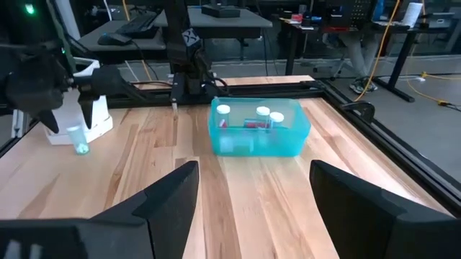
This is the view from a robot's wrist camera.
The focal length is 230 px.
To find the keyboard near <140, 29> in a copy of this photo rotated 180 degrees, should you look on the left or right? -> right
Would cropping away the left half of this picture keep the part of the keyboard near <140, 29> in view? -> no
